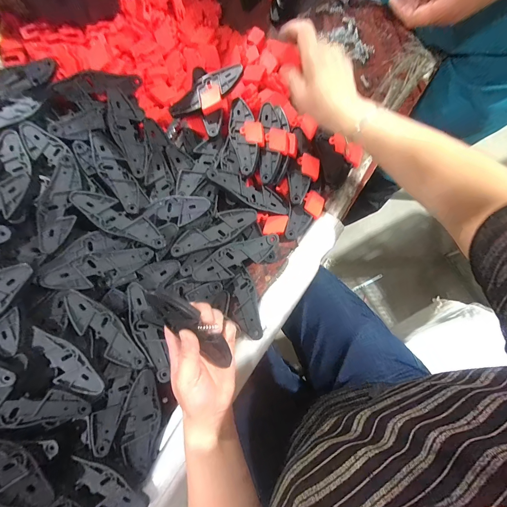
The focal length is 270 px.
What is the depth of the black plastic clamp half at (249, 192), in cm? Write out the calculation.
Edges: (206, 173), (288, 211)
Physical span ≈ 13.0 cm
Span in the image = √((288 − 206)² + (211 − 173)²) = 90 px
Depth = focal length × physical span ÷ span in the image = 270 × 13.0 ÷ 90 = 39.0 cm
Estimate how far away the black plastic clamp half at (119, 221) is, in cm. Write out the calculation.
Edges: (72, 192), (162, 248)
Physical span ≈ 13.7 cm
Span in the image = √((162 − 72)² + (248 − 192)²) = 106 px
Depth = focal length × physical span ÷ span in the image = 270 × 13.7 ÷ 106 = 34.9 cm
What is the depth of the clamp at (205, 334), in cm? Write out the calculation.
Edges: (146, 291), (232, 361)
Physical span ≈ 11.7 cm
Span in the image = √((232 − 146)² + (361 − 291)²) = 111 px
Depth = focal length × physical span ÷ span in the image = 270 × 11.7 ÷ 111 = 28.5 cm
